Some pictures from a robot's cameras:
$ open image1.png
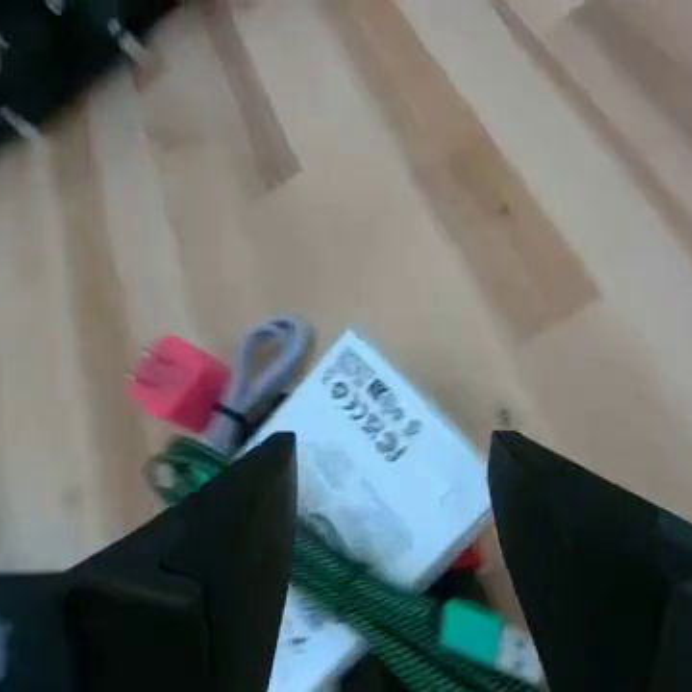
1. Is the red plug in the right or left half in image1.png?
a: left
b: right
a: left
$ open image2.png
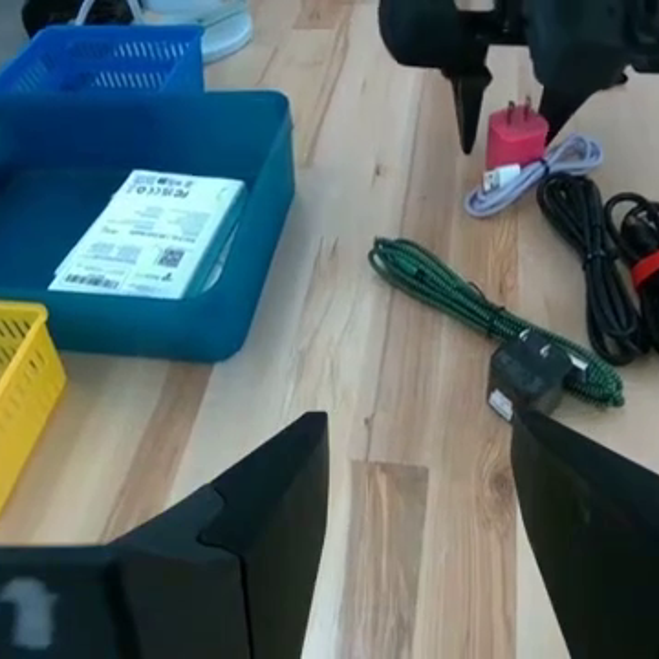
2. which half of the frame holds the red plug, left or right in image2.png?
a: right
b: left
a: right
